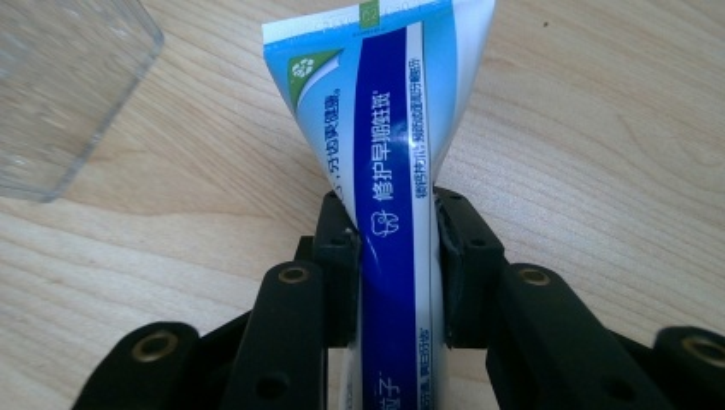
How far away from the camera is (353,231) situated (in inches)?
3.22

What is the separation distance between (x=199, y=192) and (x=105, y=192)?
0.115 ft

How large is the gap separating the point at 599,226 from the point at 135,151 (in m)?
0.173

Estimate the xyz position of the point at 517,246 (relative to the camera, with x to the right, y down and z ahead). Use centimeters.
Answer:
(5.6, 1.5, 13.3)

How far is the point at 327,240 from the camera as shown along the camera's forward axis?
77 millimetres

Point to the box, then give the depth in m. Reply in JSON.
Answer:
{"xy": [65, 81], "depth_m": 0.115}

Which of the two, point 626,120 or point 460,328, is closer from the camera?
point 460,328

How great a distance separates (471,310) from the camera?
76 millimetres

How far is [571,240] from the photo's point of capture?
0.133 m

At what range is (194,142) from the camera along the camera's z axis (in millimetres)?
139

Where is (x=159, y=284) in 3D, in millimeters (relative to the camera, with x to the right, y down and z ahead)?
(-71, 28, 131)

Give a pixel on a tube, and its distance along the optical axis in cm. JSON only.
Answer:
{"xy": [394, 146], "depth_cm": 7.7}

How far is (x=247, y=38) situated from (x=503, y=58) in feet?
0.332

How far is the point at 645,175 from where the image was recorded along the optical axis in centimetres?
13.7

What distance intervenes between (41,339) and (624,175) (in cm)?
21.7

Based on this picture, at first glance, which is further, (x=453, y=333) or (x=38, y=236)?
(x=38, y=236)

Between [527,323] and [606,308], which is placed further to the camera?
[606,308]

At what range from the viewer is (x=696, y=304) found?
0.130m

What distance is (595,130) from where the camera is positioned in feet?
0.460
